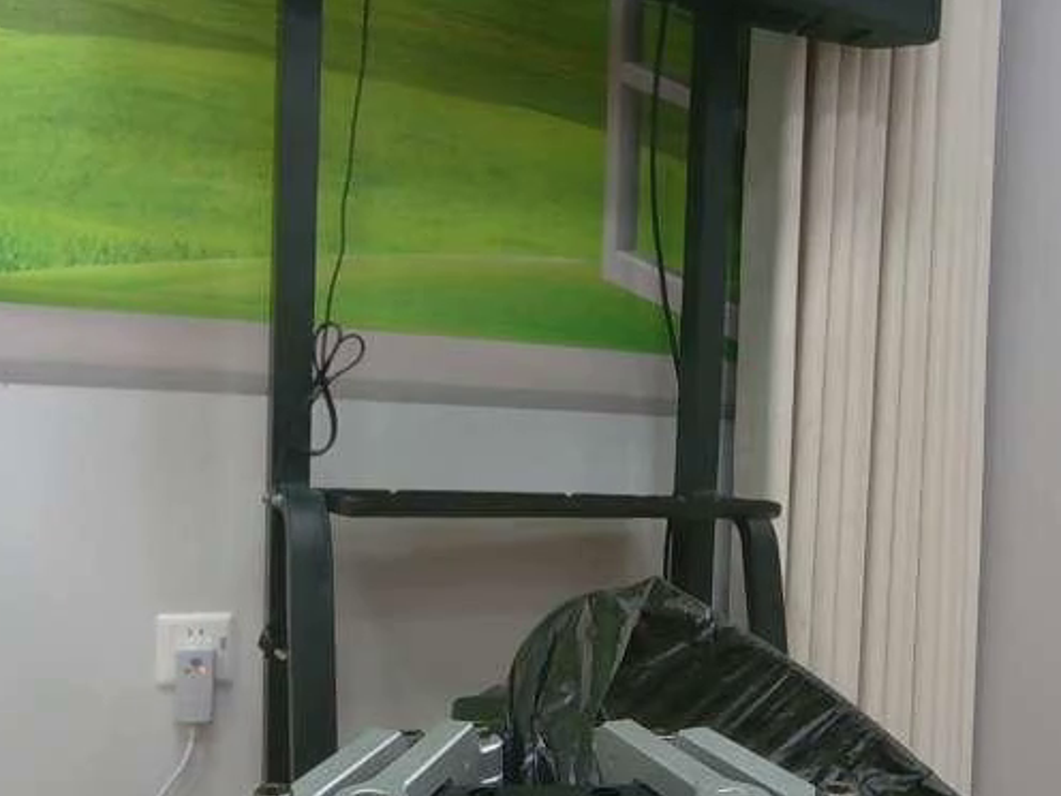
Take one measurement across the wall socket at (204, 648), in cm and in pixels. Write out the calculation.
Physical size ≈ 8.6 cm
Opposite edges: (157, 652), (234, 647)
Size in pixels = √((234 − 157)² + (652 − 647)²) = 77 px
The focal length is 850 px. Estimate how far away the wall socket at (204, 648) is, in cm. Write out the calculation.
Depth = focal length × physical size / size in pixels = 850 × 8.6 / 77 = 94.9 cm
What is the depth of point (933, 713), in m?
1.20
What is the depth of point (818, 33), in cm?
101.9
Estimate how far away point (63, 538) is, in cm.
93.8
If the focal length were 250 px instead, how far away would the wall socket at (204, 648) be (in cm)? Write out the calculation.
Depth = focal length × physical size / size in pixels = 250 × 8.6 / 77 = 27.9 cm
